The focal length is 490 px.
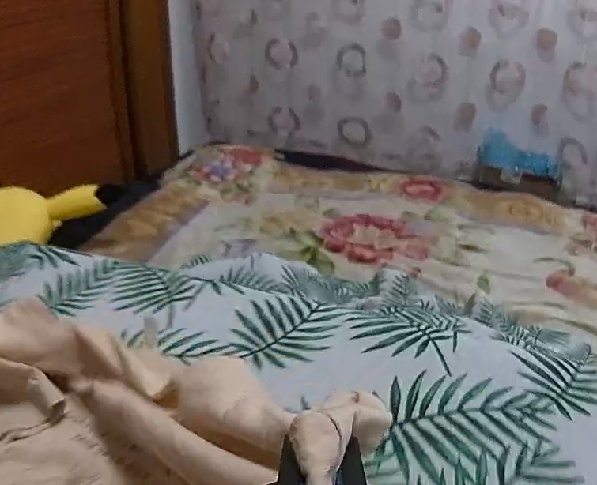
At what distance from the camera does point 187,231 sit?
1.105 meters

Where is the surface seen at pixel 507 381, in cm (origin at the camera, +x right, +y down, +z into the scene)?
(13.6, 8.7, 28.6)

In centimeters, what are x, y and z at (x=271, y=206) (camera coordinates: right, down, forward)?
(-6.8, -9.2, 124.1)

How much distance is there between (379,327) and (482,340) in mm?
76

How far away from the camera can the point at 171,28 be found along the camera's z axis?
6.746 feet

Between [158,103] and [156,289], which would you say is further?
[158,103]

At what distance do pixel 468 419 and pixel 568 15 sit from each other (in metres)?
1.851

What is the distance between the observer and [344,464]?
3.89 inches

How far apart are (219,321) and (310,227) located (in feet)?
2.567

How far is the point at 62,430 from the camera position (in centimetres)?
25.8

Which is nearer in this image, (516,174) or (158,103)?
(516,174)

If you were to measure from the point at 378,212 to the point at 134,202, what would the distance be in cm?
60.3

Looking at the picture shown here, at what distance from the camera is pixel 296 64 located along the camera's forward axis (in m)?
2.026

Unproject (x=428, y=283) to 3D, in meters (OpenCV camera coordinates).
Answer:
(0.246, 0.075, 0.904)

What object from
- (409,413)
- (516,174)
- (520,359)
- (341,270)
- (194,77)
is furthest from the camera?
(194,77)

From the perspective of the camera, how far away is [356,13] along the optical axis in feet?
6.035

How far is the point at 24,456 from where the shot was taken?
0.780 ft

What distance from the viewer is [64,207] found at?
2.791 ft

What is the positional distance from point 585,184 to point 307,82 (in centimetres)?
123.2

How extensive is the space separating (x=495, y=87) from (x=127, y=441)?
189.4cm

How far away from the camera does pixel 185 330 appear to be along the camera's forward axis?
1.143 ft

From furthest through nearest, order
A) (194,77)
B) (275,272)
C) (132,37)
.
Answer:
(194,77) → (132,37) → (275,272)

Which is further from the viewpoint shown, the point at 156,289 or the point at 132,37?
the point at 132,37
